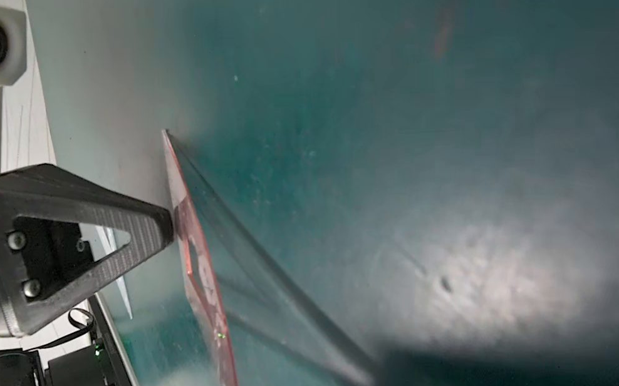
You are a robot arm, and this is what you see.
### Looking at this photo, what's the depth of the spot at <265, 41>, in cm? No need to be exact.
8 centimeters

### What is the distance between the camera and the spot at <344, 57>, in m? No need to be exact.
0.07 meters

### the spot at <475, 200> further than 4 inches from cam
no

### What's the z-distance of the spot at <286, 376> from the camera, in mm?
125 millimeters

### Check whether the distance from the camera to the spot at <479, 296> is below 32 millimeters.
no

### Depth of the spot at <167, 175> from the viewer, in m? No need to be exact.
0.18 meters

